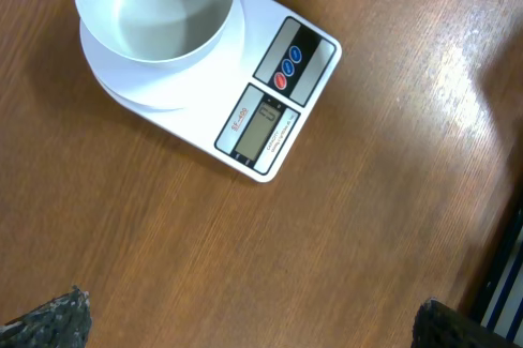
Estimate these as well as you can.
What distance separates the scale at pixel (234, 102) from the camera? around 0.315 m
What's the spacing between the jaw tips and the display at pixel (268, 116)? around 0.247 m
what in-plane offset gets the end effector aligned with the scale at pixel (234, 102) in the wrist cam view 0.021 m left, then 0.008 m up
